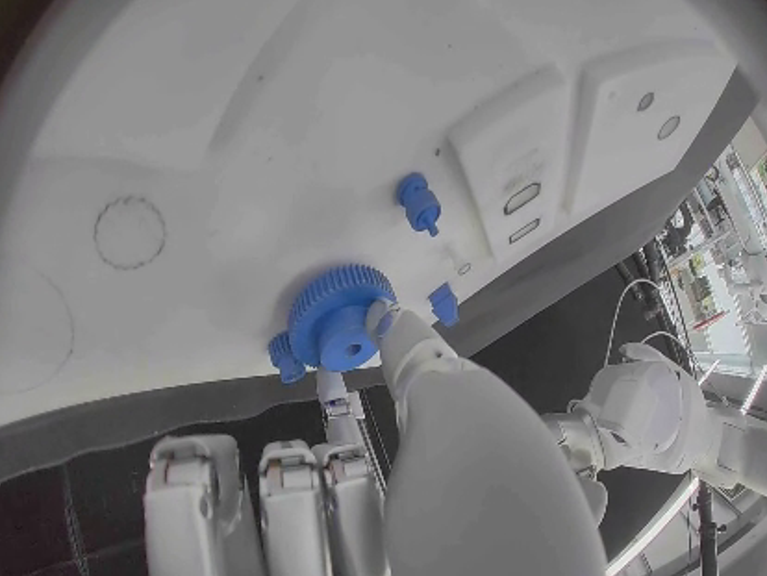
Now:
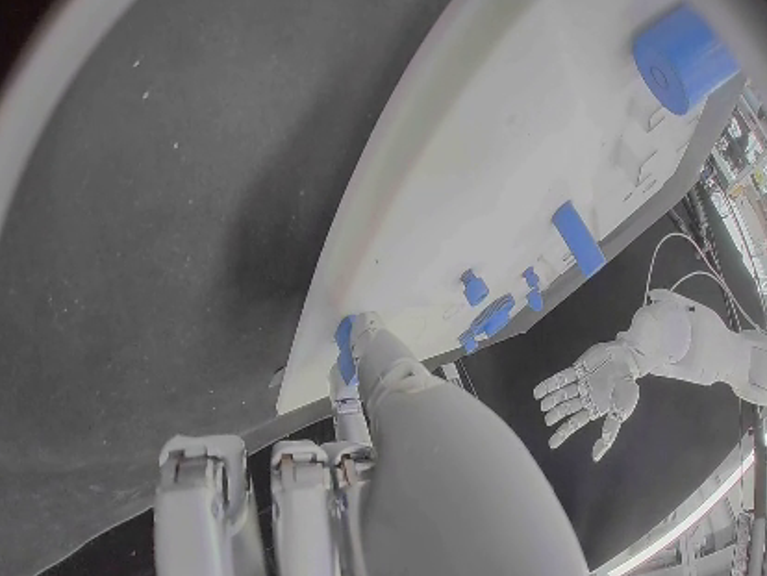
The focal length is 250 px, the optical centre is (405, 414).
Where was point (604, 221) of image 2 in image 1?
[593, 177]
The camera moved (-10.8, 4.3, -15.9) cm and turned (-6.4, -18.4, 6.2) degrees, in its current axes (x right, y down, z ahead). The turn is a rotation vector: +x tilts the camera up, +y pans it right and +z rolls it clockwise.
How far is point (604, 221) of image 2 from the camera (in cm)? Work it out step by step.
In image 1: (593, 177)
Lens distortion: too large to triangulate
Estimated depth ≈ 20.8 cm
